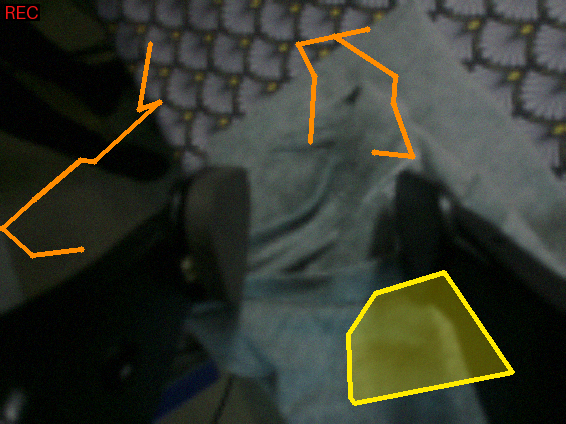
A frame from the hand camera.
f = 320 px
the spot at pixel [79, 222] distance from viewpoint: 117.2 centimeters.
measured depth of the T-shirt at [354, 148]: 14.2 centimeters.
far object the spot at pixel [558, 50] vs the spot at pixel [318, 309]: The spot at pixel [558, 50].
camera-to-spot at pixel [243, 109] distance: 21.9 centimeters.
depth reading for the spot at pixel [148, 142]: 112.6 centimeters.
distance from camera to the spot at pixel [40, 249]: 121.0 centimeters.
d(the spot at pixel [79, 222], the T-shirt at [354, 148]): 125.3 centimeters.
